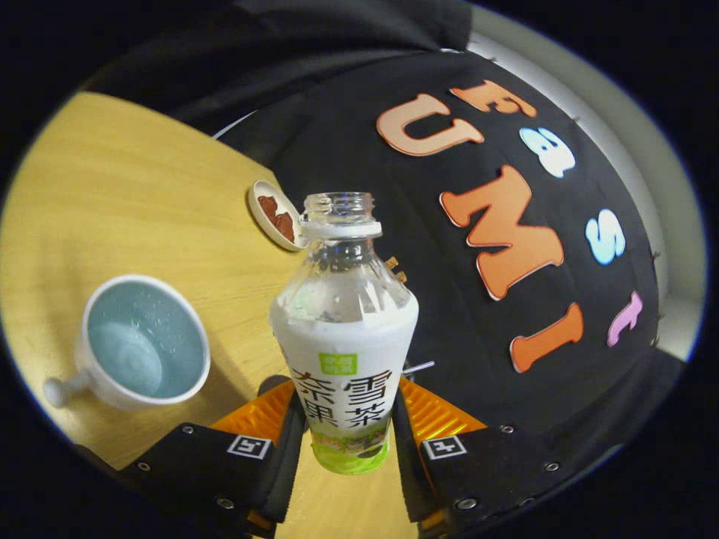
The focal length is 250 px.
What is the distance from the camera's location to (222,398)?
20.2 cm

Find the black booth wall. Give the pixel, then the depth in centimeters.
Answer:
(464,314), 60.5 centimeters

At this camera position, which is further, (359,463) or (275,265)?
(275,265)

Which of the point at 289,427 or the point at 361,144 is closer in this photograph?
the point at 289,427

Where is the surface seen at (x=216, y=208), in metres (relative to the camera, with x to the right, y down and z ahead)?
(-0.271, -0.138, 0.401)

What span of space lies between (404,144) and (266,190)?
1.443 feet

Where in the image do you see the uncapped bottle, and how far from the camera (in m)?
(344, 337), 0.074 m

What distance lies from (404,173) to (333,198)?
2.140 feet

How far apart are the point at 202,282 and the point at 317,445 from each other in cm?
27.6

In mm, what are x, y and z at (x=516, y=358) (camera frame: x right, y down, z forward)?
(467, 292, 572)

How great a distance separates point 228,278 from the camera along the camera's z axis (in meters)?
0.340

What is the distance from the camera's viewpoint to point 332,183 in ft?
2.290

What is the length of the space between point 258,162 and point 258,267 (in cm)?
58.1

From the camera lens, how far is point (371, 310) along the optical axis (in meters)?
0.080

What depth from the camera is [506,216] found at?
0.585 metres

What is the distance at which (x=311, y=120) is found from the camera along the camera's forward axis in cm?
72.3

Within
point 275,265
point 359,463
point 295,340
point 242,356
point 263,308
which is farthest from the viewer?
point 275,265

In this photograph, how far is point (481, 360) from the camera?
59.4cm

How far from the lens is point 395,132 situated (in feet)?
2.181

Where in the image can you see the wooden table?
(112, 195)
